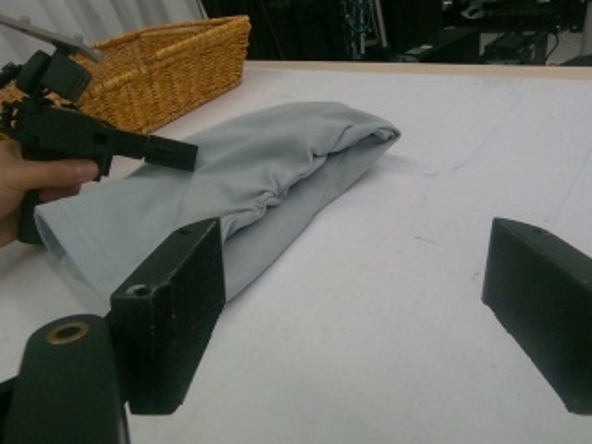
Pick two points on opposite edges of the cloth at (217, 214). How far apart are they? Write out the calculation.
Actual size ≈ 24.1 cm
Opposite edges: (81, 277), (399, 131)
Size in the image = √((399 − 81)² + (277 − 131)²) = 350 px
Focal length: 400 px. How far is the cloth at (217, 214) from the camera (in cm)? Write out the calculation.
Distance from the camera = focal length × actual size ÷ size in the image = 400 × 24.1 ÷ 350 = 27.5 cm
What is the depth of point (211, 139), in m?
0.341
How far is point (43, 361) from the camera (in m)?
0.057
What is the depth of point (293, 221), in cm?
28.6
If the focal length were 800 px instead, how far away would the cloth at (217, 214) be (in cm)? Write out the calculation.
Distance from the camera = focal length × actual size ÷ size in the image = 800 × 24.1 ÷ 350 = 55.1 cm
